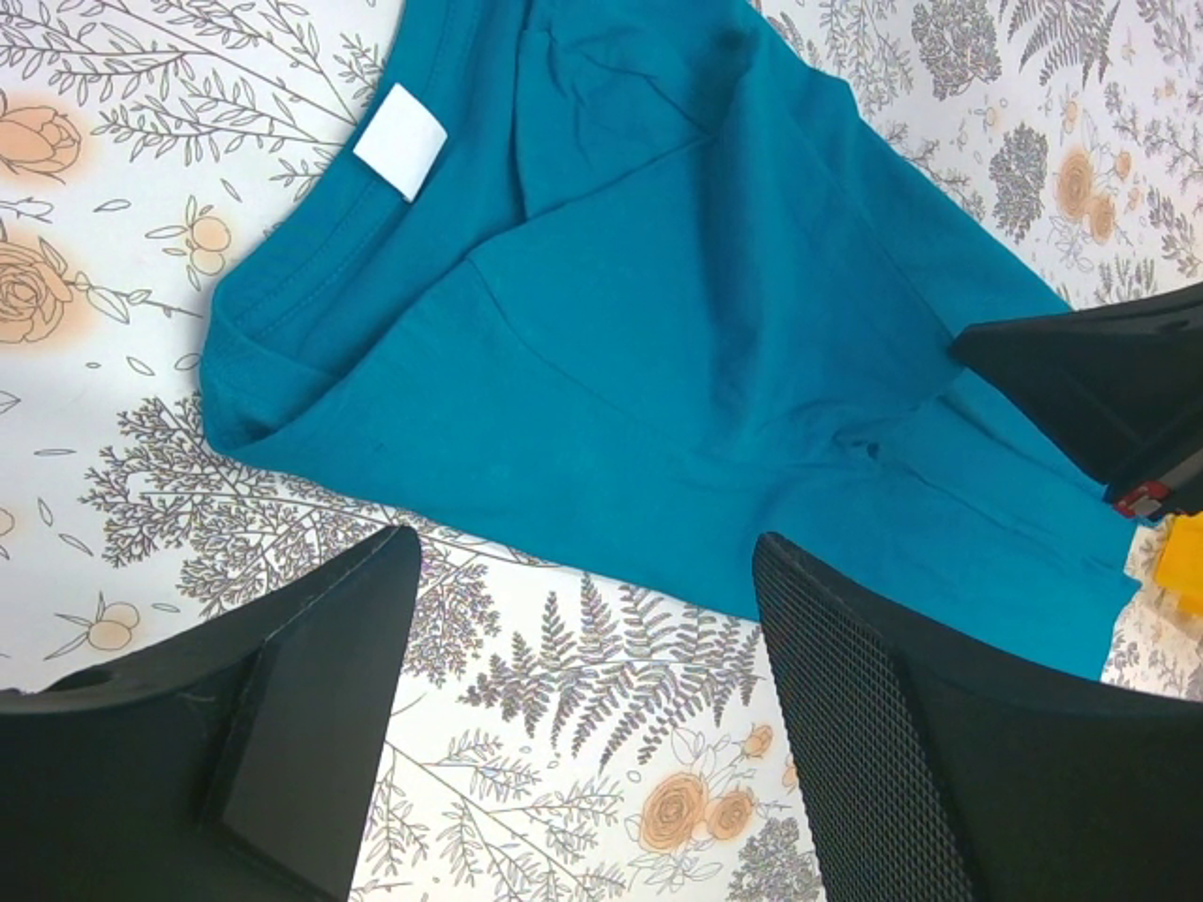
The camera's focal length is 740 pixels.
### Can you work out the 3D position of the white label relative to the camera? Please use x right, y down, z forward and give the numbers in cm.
(-5.7, -9.8, 22.6)

